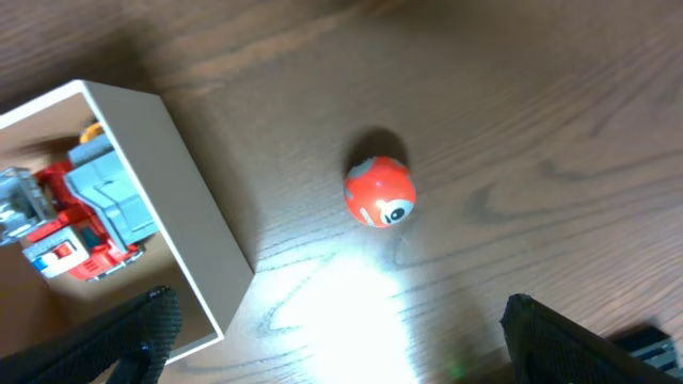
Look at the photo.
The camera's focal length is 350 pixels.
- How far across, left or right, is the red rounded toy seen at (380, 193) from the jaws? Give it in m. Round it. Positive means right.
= +0.03
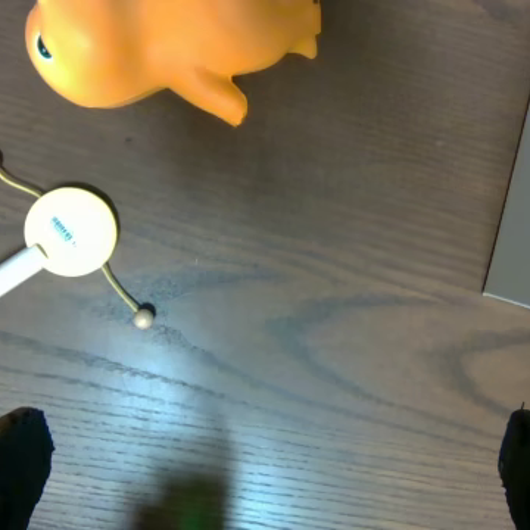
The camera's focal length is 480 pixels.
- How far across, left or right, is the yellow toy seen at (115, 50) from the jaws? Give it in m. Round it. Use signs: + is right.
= -0.07
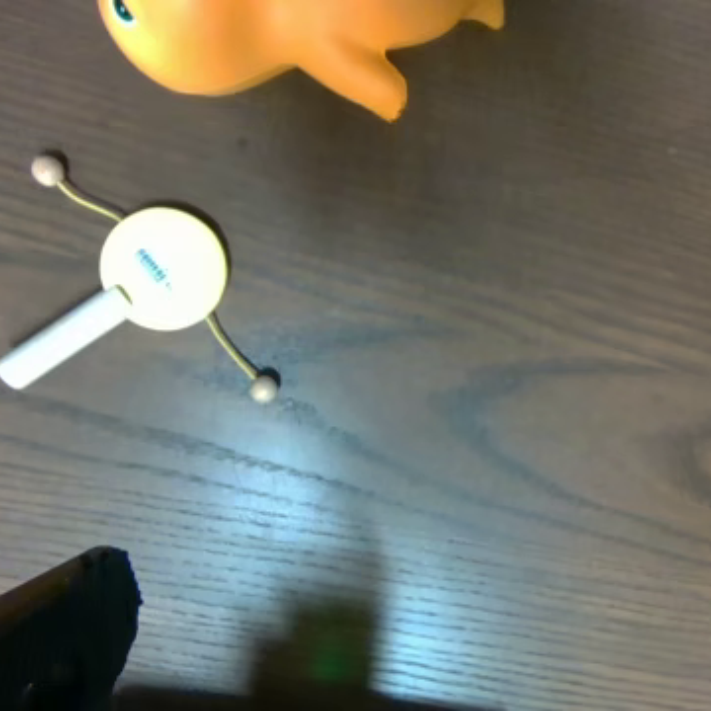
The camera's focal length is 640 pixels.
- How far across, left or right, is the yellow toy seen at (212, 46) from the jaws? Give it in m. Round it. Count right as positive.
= -0.07
